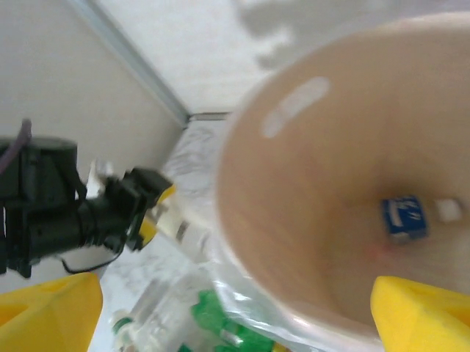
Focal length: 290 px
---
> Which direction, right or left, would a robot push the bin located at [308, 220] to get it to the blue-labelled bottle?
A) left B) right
B
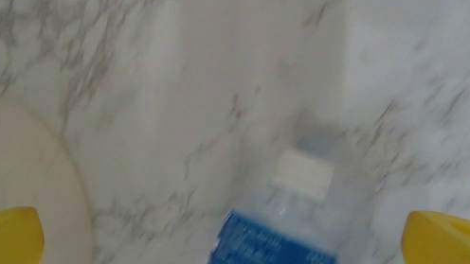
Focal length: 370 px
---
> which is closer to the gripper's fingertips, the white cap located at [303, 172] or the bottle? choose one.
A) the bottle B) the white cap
A
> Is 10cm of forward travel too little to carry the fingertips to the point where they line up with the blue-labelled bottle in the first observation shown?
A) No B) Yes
B
